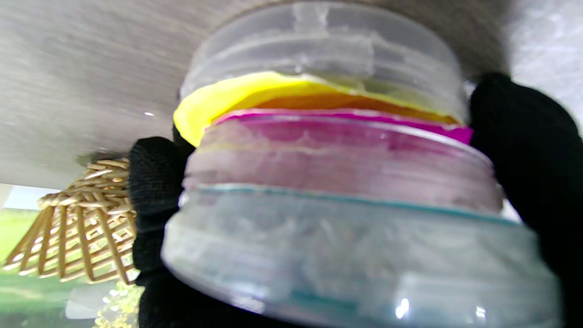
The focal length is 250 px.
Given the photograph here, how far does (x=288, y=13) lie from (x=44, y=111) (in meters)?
0.125

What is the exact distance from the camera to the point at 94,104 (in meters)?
0.100

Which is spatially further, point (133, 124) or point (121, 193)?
point (121, 193)

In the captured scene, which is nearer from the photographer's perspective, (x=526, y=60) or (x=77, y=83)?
(x=526, y=60)

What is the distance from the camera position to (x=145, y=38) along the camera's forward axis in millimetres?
64

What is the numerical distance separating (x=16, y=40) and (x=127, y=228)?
0.110 meters

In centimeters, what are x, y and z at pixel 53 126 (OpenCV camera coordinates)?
(-12.5, -1.8, 12.5)

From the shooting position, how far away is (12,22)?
0.060 m

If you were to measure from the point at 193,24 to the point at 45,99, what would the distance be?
0.085m

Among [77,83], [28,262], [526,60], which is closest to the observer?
[526,60]

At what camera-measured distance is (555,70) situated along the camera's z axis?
66mm

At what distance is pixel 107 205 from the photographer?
14.6cm

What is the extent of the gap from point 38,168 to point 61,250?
151mm

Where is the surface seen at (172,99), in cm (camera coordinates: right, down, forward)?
(-4.6, -2.3, 9.2)

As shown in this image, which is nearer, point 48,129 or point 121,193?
point 48,129

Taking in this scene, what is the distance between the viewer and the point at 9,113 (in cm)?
11.2

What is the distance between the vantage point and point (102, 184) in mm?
162

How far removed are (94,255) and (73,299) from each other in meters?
0.376

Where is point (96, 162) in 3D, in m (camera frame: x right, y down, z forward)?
(-0.150, 0.001, 0.185)

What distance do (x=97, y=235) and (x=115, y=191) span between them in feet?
0.091

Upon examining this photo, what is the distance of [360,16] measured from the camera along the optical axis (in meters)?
0.049

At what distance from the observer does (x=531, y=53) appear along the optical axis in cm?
6.1

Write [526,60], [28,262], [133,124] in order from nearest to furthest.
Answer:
1. [526,60]
2. [133,124]
3. [28,262]
